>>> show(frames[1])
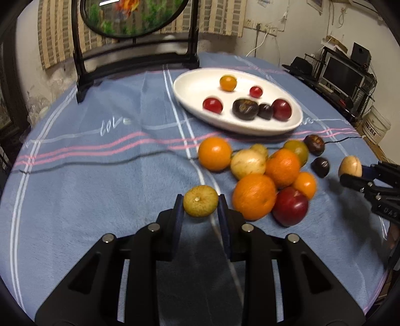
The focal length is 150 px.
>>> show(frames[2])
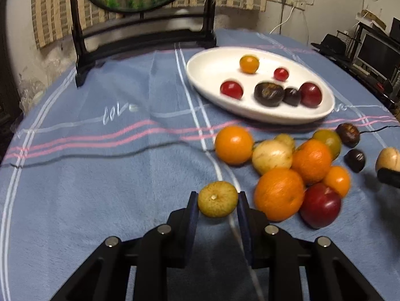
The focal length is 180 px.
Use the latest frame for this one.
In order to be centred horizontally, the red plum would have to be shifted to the left.
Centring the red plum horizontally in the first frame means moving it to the left.
